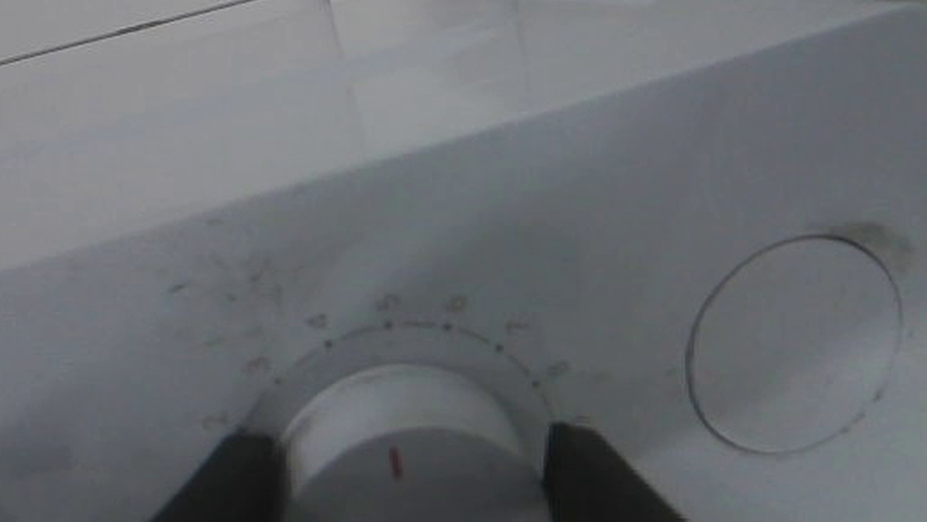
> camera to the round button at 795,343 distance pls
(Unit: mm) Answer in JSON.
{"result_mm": 135}
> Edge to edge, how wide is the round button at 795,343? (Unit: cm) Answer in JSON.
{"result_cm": 3.5}
